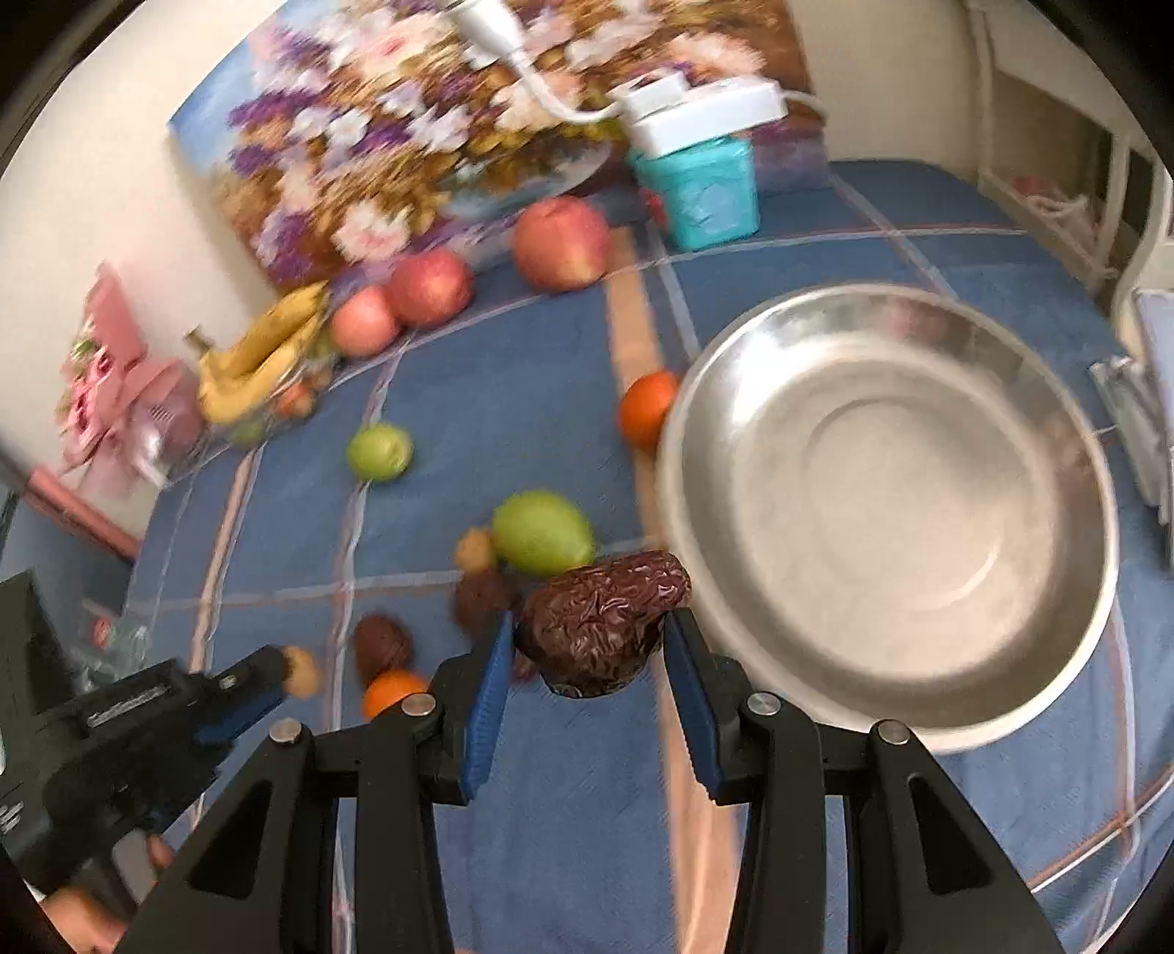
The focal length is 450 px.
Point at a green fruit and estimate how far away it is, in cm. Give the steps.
Location: (544, 534)
Opposite edges: (493, 544), (587, 521)
Span in the image = √((587 - 493)² + (544 - 521)²) = 97 px
True span ≈ 4.3 cm
Depth = focal length × true span / span in the image = 450 × 4.3 / 97 = 19.9 cm
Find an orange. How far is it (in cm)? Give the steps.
Location: (646, 405)
Opposite edges: (630, 445), (658, 371)
Span in the image = √((658 - 630)² + (445 - 371)²) = 79 px
True span ≈ 3.7 cm
Depth = focal length × true span / span in the image = 450 × 3.7 / 79 = 21.1 cm
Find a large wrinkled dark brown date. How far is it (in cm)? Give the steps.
Location: (588, 630)
Opposite edges: (571, 571), (645, 663)
Span in the image = √((645 - 571)² + (663 - 571)²) = 118 px
True span ≈ 3.1 cm
Depth = focal length × true span / span in the image = 450 × 3.1 / 118 = 11.8 cm
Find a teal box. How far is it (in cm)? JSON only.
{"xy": [703, 200], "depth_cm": 26.0}
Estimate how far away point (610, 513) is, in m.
0.216
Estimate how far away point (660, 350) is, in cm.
24.6
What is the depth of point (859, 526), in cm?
17.1
